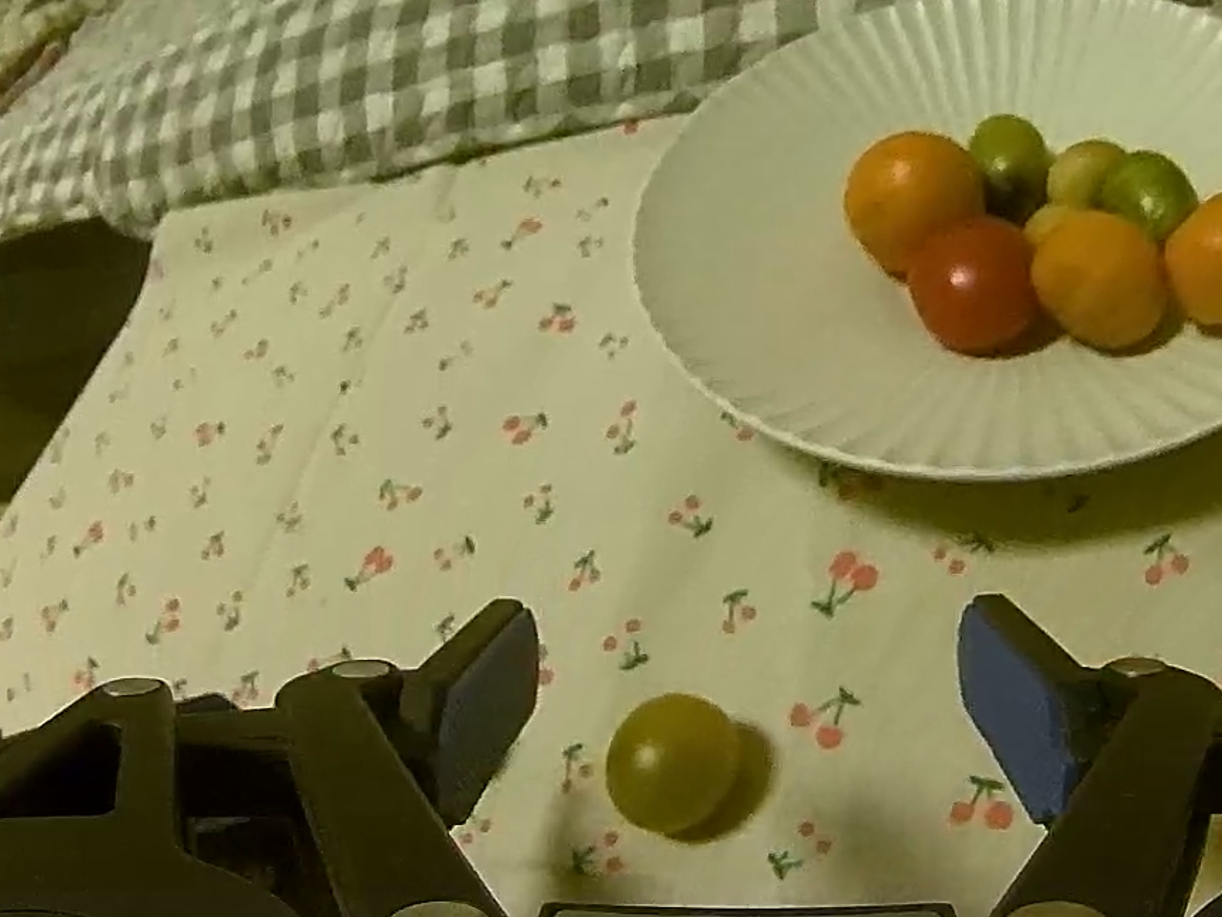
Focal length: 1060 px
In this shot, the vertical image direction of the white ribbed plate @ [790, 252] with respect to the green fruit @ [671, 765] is up.
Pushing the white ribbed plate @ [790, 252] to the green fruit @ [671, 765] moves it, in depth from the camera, closer
